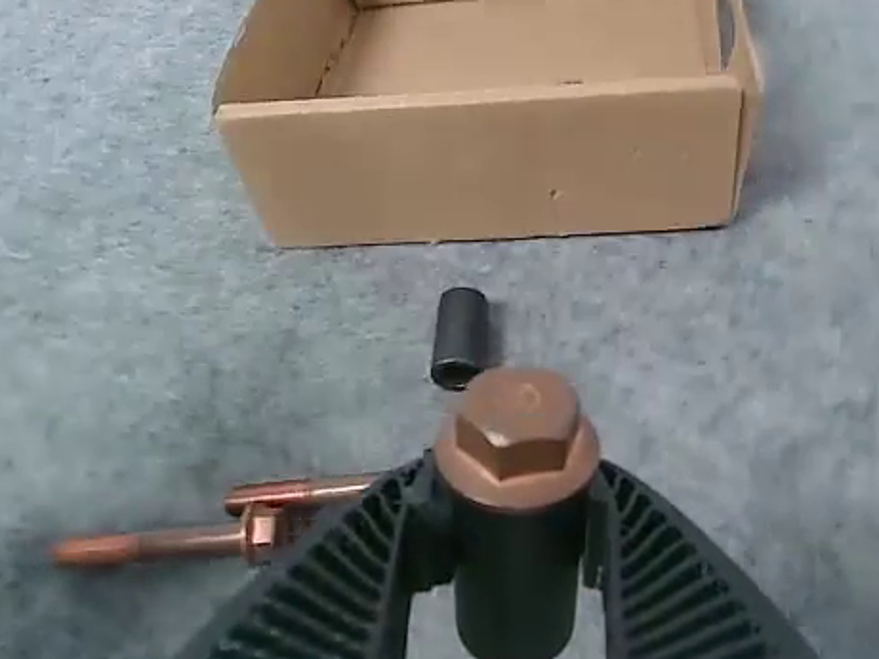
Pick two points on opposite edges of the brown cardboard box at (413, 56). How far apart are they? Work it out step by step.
Physical size ≈ 19.8 cm
Edge pixels: (223, 66), (749, 40)
Size in the image = √((749 − 223)² + (66 − 40)²) = 527 px
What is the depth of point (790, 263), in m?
0.324
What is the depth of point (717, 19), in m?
0.383
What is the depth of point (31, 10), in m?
0.499
